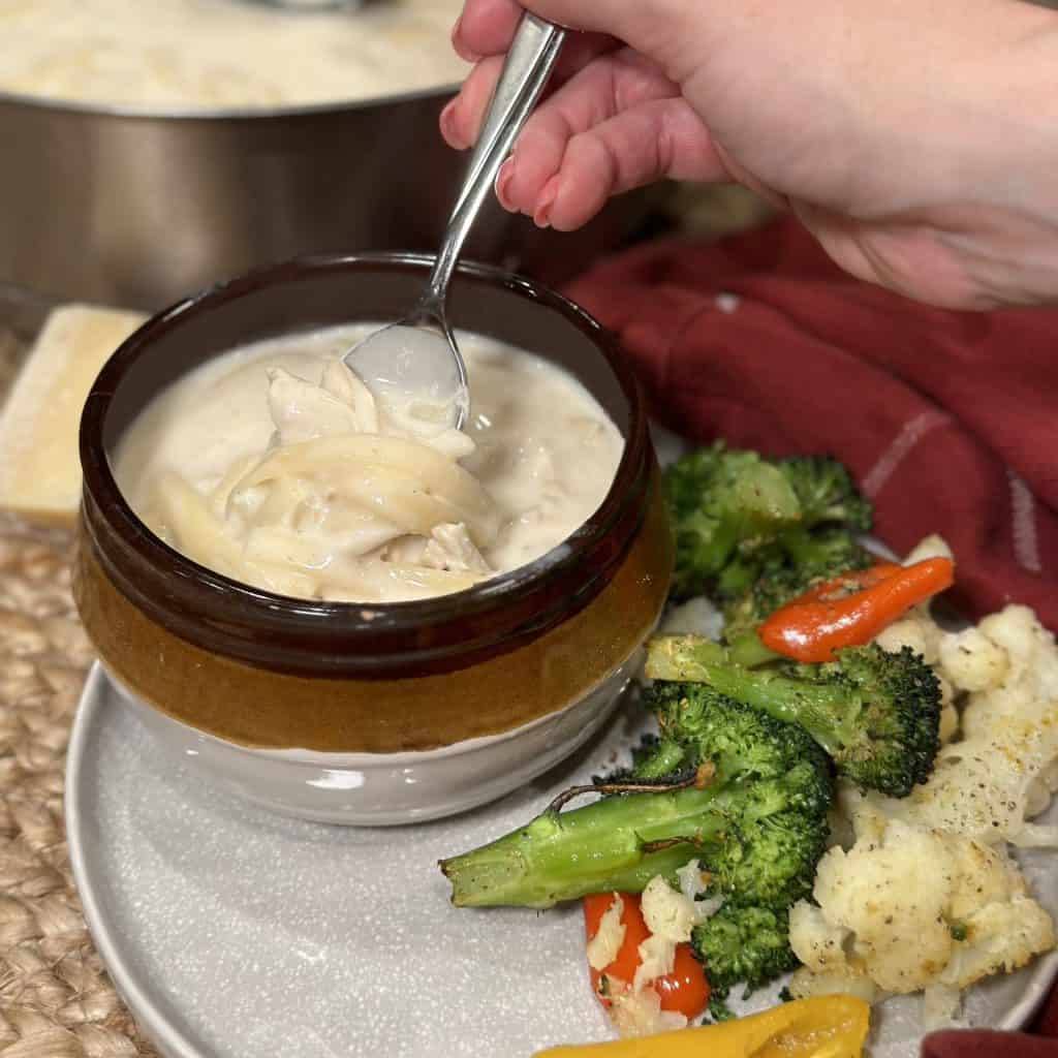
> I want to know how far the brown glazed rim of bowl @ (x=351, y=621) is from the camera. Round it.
Estimated at 42 centimetres.
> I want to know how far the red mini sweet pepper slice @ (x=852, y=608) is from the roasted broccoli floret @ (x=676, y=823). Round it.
Looks like 8 centimetres.
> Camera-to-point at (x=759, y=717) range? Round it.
It's 47 centimetres away.
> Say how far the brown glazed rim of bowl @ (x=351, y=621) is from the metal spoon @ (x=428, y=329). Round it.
Just about 11 centimetres.
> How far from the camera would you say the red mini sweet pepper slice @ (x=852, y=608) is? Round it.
Close to 50 centimetres.
